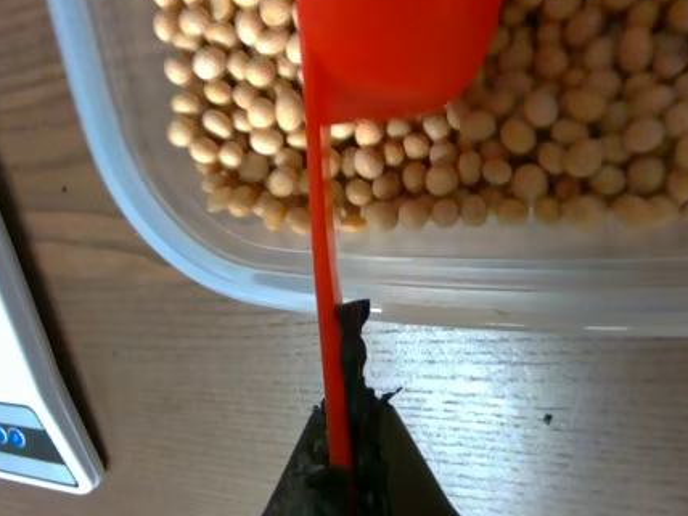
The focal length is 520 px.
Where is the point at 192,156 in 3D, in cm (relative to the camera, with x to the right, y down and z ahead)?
(-3.4, -2.2, 11.5)

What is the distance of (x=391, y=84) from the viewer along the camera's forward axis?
0.307 ft

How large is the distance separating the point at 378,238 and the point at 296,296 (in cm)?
2.2

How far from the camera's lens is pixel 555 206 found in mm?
101

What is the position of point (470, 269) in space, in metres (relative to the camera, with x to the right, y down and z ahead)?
(0.024, 0.002, 0.098)

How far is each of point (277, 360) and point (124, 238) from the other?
0.08 meters

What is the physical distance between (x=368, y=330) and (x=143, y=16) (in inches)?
4.78

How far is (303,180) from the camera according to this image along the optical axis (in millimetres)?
117

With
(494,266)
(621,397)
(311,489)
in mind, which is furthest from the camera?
(621,397)

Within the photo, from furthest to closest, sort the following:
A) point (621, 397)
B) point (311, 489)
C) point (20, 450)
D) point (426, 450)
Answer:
point (20, 450)
point (426, 450)
point (621, 397)
point (311, 489)

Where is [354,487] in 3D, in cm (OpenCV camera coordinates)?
(0.1, 2.9, 6.6)

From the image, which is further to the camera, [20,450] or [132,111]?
[20,450]

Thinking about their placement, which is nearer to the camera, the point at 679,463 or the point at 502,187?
the point at 502,187

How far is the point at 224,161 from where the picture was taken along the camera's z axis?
115mm

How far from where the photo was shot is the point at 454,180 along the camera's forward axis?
0.355 ft

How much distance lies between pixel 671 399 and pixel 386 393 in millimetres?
91

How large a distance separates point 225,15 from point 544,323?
0.289 feet

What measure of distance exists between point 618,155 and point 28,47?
209 mm

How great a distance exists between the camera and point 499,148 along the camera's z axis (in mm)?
107

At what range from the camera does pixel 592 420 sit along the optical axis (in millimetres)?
169

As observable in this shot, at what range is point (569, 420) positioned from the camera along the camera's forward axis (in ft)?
0.56

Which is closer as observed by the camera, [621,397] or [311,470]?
[311,470]

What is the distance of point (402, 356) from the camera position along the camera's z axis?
18.6 centimetres
